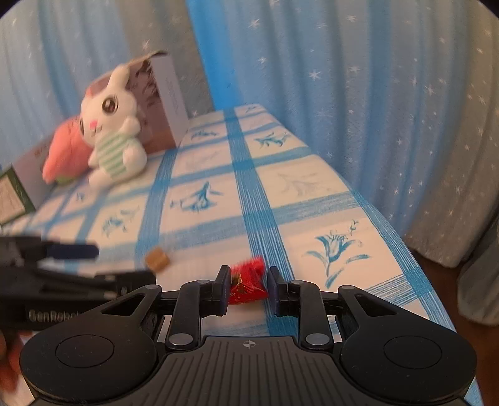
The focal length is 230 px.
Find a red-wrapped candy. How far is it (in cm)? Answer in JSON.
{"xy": [246, 286], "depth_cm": 13.2}
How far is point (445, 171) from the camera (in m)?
0.636
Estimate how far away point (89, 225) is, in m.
0.277
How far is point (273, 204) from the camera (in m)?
0.240
